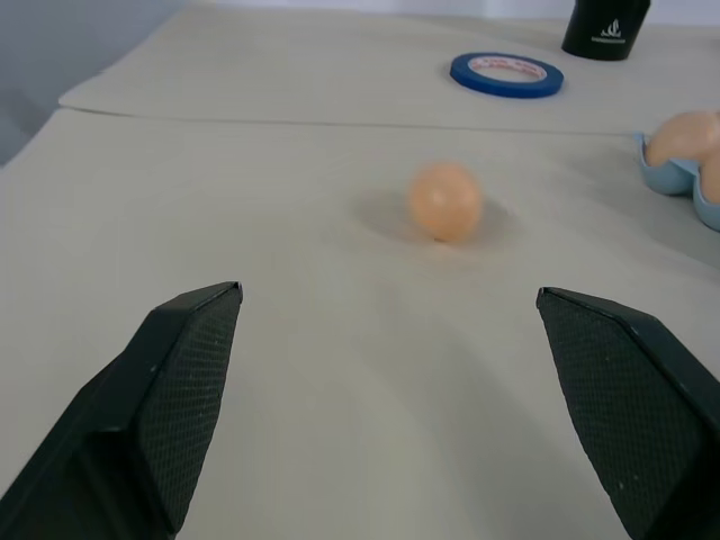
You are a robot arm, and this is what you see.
The egg is approximately 1.5 in in width.
The estimated depth of the egg from the camera is 8.5 in.
